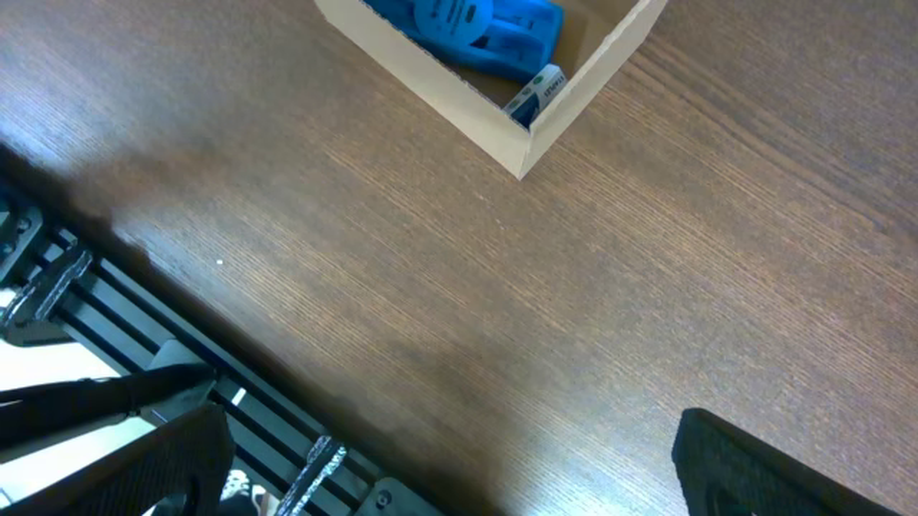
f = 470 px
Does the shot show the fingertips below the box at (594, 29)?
yes

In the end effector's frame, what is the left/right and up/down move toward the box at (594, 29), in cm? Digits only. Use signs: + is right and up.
(9.9, 8.2)

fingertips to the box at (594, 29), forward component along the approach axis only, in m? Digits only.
0.302

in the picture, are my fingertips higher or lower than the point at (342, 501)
higher

